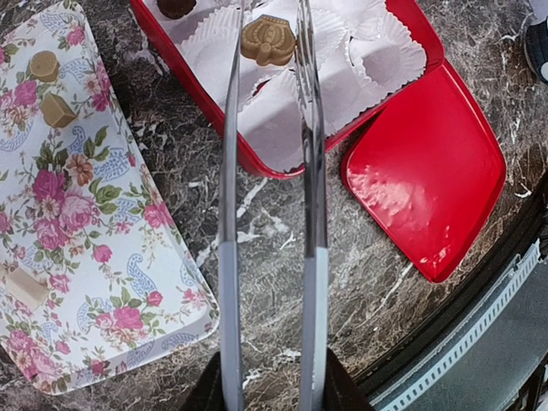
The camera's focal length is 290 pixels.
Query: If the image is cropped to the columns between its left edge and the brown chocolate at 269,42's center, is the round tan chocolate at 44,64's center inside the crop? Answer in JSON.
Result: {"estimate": "yes"}
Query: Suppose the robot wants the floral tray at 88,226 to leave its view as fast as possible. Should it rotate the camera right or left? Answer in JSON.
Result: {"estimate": "right"}
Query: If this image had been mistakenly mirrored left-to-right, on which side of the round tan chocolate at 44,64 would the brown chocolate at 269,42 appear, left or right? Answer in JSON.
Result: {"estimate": "left"}
